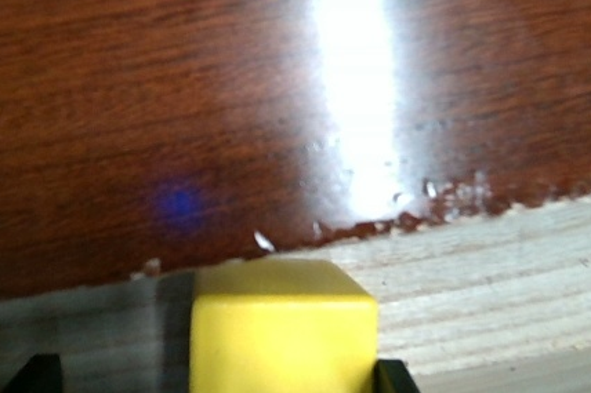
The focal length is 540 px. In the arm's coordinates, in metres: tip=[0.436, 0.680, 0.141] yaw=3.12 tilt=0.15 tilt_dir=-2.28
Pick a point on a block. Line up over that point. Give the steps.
Block: pixel (285, 330)
Going straight down, the gripper lands at: (223, 371)
Gap right in the picture ≈ 0.016 m
Gap up in the picture ≈ 0.020 m
Picture right, in the arm's axes = (cos(yaw), sin(yaw)) = (cos(3.12), sin(3.12)) = (-1.000, 0.022)
Picture up, in the arm's axes = (-sin(yaw), cos(yaw)) = (-0.022, -1.000)
Move = gap right × picture right + gap up × picture up = 0.016 × (-1.000, 0.022) + 0.020 × (-0.022, -1.000) = (-0.016, -0.020) m
Goal = tip + move = (0.436, 0.680) + (-0.016, -0.020) = (0.420, 0.660) m
Length of the move = √((-0.016)² + (-0.020)²) = 0.026 m
Lined up to begin with (within 0.02 m)? 0.026 ≥ 0.02, so no
